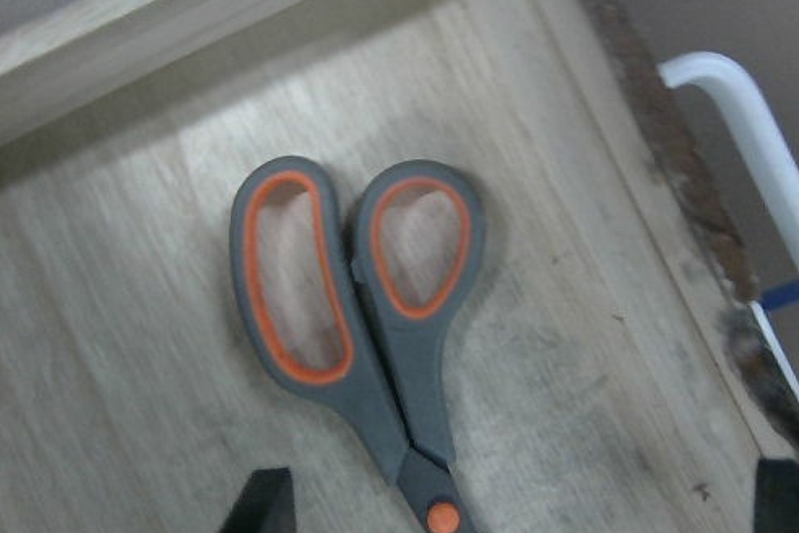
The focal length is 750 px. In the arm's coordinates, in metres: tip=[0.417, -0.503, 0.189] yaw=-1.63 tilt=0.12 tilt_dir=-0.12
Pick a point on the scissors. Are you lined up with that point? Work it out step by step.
Scissors: at (364, 301)
Going straight down, the gripper lands at: (501, 390)
Gap right in the image ≈ -0.043 m
Gap up in the image ≈ 0.030 m
Image right, in the arm's axes = (cos(yaw), sin(yaw)) = (cos(-1.63), sin(-1.63)) = (-0.059, -0.998)
Image up, in the arm's axes = (-sin(yaw), cos(yaw)) = (0.998, -0.059)
Move = gap right × image right + gap up × image up = -0.043 × (-0.059, -0.998) + 0.030 × (0.998, -0.059) = (0.032, 0.041) m
New position = tip + move = (0.417, -0.503) + (0.032, 0.041) = (0.449, -0.462) m
Length of the move = √(0.032² + 0.041²) = 0.052 m
Lined up (within 0.02 m)? 0.052 ≥ 0.02, so no
